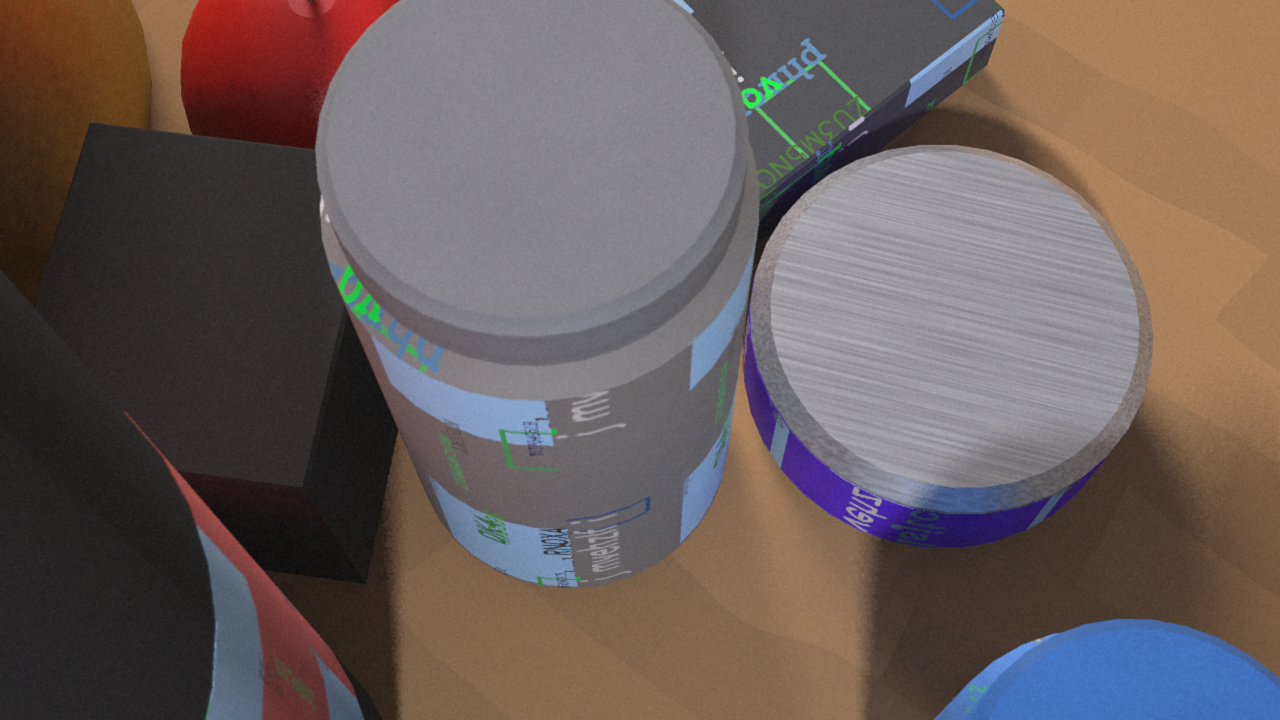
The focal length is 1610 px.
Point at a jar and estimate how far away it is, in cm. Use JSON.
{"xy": [547, 267], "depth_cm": 22.6}
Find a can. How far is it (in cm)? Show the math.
Pixel: (944, 345)
Edges: (915, 546), (981, 149)
Span in the image = sqrt((981 - 915)**2 + (546 - 149)**2) = 402 px
Actual span ~ 8.7 cm
Distance = focal length * actual span / span in the image = 1610 * 8.7 / 402 = 34.8 cm
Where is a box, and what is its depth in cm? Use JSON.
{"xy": [226, 337], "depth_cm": 30.1}
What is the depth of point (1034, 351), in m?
0.334
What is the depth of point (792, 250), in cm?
34.3
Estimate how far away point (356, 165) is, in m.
0.233
